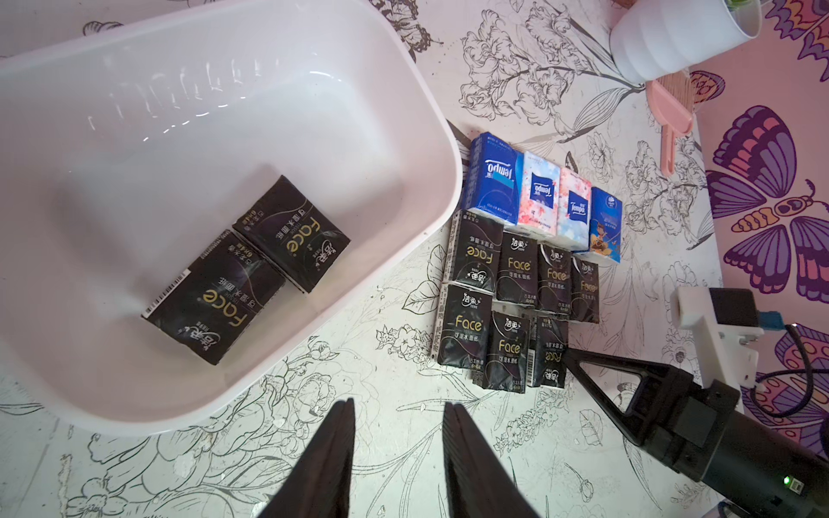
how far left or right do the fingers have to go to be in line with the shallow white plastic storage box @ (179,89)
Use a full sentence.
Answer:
The sideways correction needed to align the end effector with the shallow white plastic storage box @ (179,89) is 13.3 cm left.
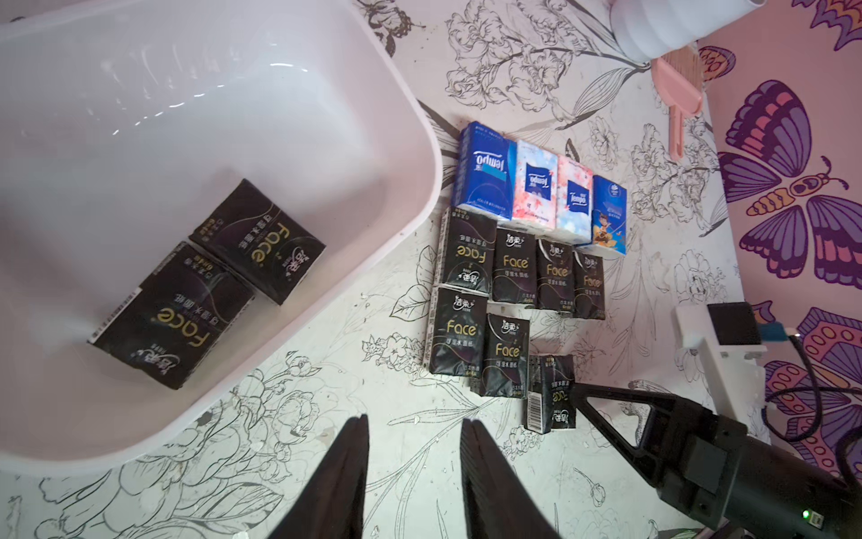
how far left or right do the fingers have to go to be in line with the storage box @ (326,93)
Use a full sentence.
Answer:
The sideways correction needed to align the end effector with the storage box @ (326,93) is 7.1 cm left.
